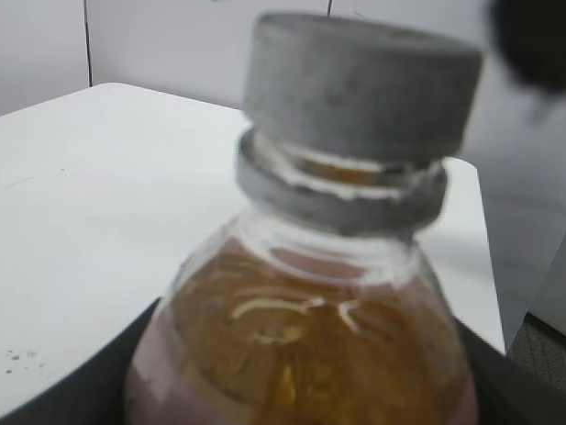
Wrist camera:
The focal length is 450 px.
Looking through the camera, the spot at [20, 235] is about 32.0 cm away.
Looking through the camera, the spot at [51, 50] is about 59.3 cm away.
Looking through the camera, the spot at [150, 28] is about 58.5 cm away.
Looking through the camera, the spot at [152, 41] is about 59.3 cm away.
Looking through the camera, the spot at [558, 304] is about 75.7 cm away.
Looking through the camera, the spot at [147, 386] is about 7.7 cm away.
